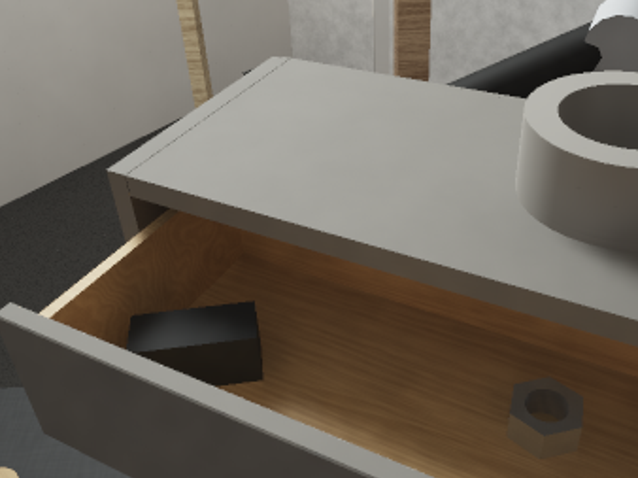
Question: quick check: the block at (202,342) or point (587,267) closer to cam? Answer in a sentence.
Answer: That would be point (587,267).

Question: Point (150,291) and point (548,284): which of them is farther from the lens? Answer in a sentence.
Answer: Point (150,291) is further.

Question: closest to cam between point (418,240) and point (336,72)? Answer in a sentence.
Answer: I'd say point (418,240).

